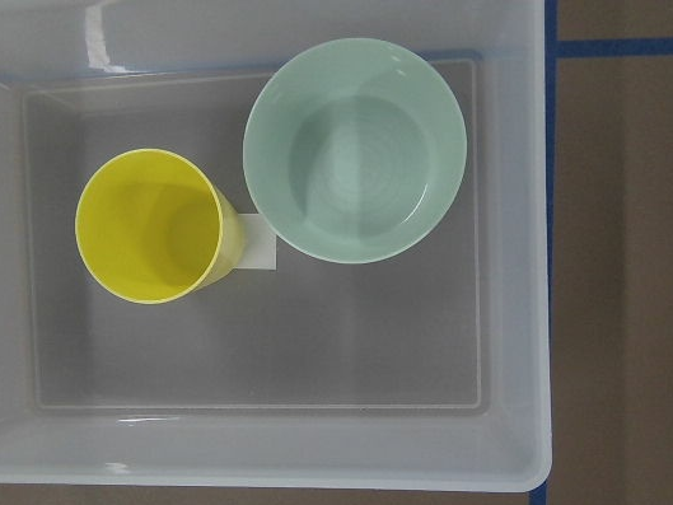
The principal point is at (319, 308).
### Can you work out the 3D position of the yellow cup relative to the camera? Please use x forward, y left, z up and give the numbers in millimetres.
364, 98, 46

